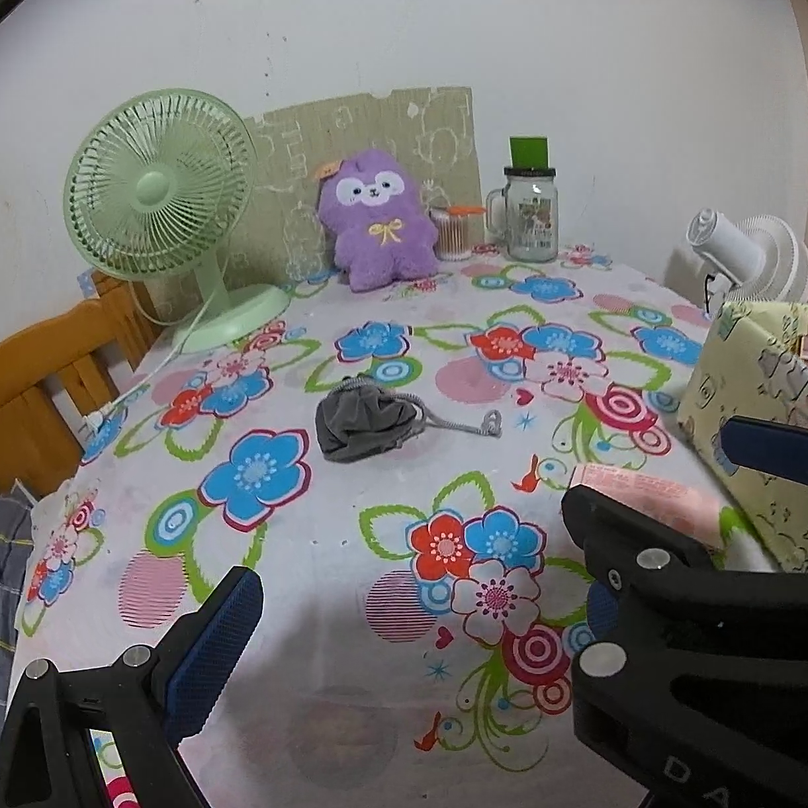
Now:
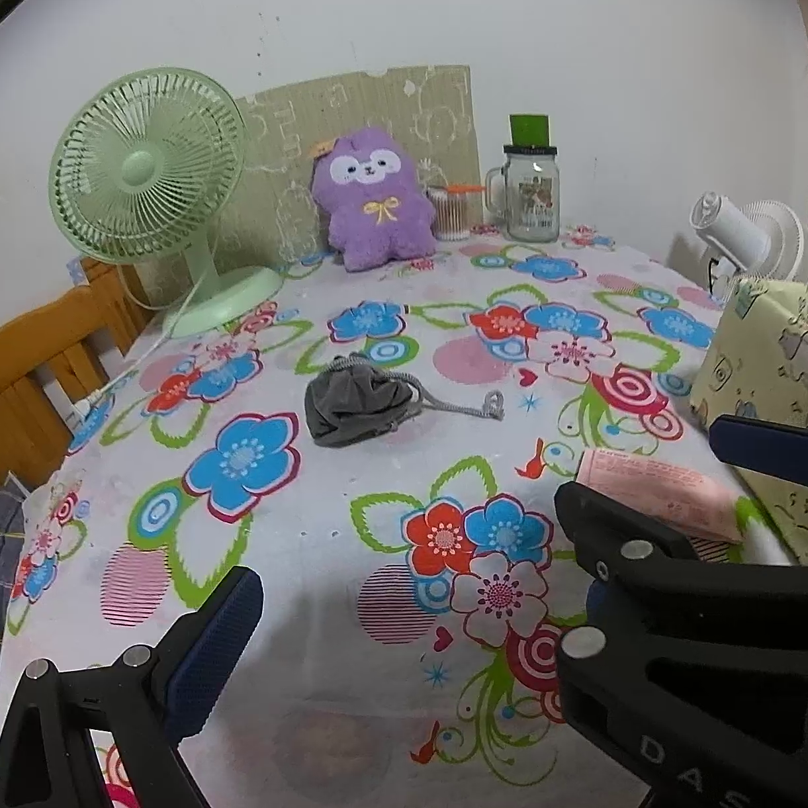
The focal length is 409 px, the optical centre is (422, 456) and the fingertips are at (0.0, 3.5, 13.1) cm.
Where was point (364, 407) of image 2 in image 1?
[371, 425]
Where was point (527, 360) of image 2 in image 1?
[524, 381]
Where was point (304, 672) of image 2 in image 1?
[314, 668]
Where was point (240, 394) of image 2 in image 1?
[252, 411]
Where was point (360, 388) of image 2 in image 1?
[368, 407]
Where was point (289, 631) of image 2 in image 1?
[299, 631]
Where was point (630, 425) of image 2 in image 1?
[621, 442]
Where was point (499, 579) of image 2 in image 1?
[495, 583]
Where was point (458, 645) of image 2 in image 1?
[458, 643]
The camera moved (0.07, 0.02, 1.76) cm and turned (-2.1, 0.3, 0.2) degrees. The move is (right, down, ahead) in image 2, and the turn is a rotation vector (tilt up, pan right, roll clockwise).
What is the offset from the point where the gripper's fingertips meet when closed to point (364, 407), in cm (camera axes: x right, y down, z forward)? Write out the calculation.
Same point in image 1: (371, 425)
Lens distortion: small
Corrected for the turn = (371, 425) rotated by (2.1, -0.3, -0.2) degrees = (369, 410)
Shift in x = 369 − 364 = 5 px, too small to triangulate
Depth ≈ 22.4 cm
Right of the camera = (x − centre x) × depth / focal length = (364 − 422) × 22.4 / 409 = -3.2 cm
Down from the camera = (y − centre y) × depth / focal length = (407 − 456) × 22.4 / 409 = -2.7 cm
Offset = (right, down, depth) − fingertips = (-3.2, -2.7, 22.4) − (0.0, 3.5, 13.1) = (-3.2, -6.2, 9.3) cm
Between the fingers? no
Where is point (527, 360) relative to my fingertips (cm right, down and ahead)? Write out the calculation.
Same point in image 1: (524, 381)
Lens distortion: small
Corrected for the turn = (524, 381) rotated by (2.1, -0.3, -0.2) degrees = (522, 365)
Shift in x = 522 − 527 = -5 px, too small to triangulate
Depth ≈ 28.3 cm
Right of the camera ≈ 7.6 cm
Down from the camera ≈ -6.9 cm
Offset = (right, down, depth) − fingertips = (7.6, -6.9, 28.3) − (0.0, 3.5, 13.1) = (7.6, -10.4, 15.2) cm
Between the fingers? no
